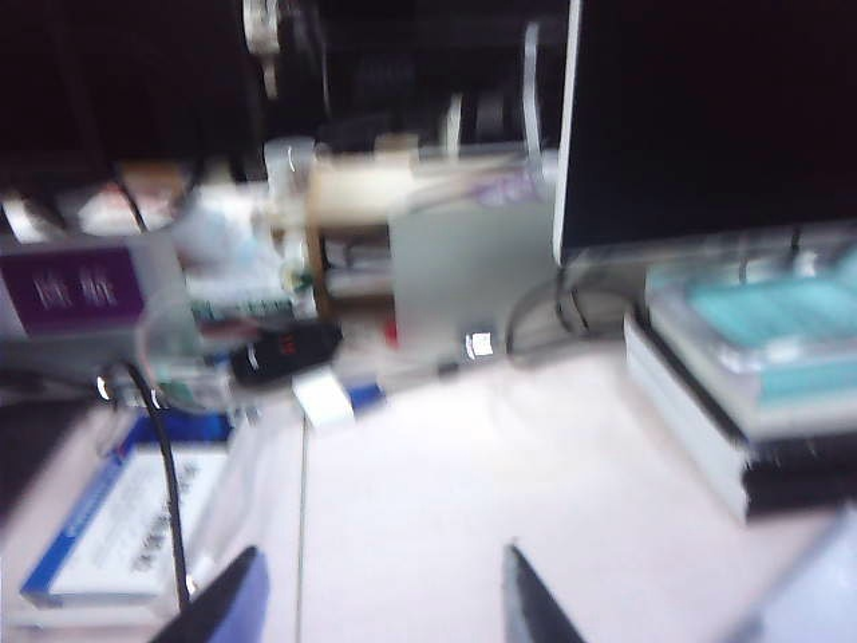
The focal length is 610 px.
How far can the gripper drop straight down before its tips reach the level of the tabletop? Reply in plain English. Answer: The tips are 0.273 m up.
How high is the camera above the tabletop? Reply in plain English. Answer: The camera is at 0.354 m.
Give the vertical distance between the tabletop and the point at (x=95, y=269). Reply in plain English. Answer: It's 0.133 m up.
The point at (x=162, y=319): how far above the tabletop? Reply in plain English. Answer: Its height is 0.070 m.
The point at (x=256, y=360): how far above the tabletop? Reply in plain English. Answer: It's 0.032 m up.
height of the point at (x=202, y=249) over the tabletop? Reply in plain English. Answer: Its height is 0.099 m.
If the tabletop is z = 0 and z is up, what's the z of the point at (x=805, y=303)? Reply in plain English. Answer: Its height is 0.100 m.
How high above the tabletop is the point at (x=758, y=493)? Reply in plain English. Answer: It's 0.024 m up.
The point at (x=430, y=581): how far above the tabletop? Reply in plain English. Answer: Its height is 0.000 m.
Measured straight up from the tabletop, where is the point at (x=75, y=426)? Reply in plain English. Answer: Its height is 0.000 m.
